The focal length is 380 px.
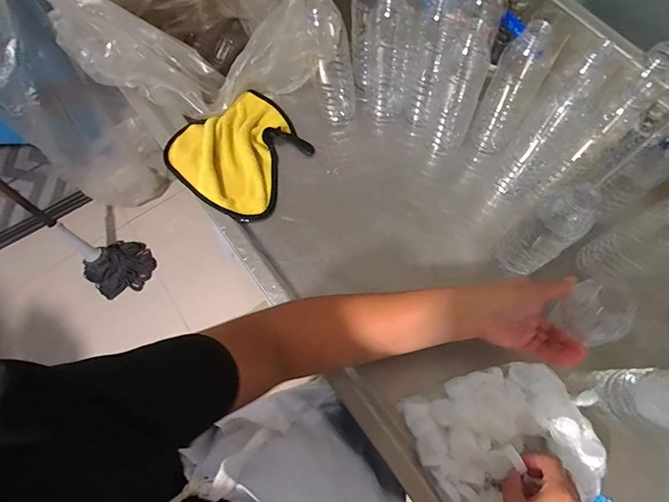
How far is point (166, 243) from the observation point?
169.5 centimetres

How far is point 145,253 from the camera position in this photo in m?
1.569

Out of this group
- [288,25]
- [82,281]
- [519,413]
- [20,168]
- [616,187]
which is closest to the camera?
[519,413]

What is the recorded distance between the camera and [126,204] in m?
1.590

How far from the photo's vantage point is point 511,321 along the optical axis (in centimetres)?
37.4

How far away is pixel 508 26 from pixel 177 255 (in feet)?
5.007

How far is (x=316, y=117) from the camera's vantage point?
647mm

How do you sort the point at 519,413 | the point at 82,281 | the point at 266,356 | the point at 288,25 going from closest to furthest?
the point at 266,356 → the point at 519,413 → the point at 288,25 → the point at 82,281

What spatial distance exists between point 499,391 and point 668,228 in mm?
257

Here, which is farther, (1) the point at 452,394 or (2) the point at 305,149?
(2) the point at 305,149

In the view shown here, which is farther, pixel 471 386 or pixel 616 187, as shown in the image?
pixel 616 187

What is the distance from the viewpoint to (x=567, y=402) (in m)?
0.442

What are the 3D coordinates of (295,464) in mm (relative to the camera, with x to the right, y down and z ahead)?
(-28, 156, 280)

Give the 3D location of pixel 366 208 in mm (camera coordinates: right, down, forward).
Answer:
(52, -66, 598)

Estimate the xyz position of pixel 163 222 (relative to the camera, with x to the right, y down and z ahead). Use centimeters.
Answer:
(-71.6, -11.8, 166.6)

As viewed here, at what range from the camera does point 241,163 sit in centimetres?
62.4

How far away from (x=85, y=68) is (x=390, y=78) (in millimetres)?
557

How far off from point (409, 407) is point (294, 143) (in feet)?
1.432

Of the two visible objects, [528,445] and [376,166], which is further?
[376,166]

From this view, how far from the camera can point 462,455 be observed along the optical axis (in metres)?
0.437

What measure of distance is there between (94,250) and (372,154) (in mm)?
1278

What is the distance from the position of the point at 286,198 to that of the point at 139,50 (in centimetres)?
38.3

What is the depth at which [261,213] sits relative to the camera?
1.968 ft
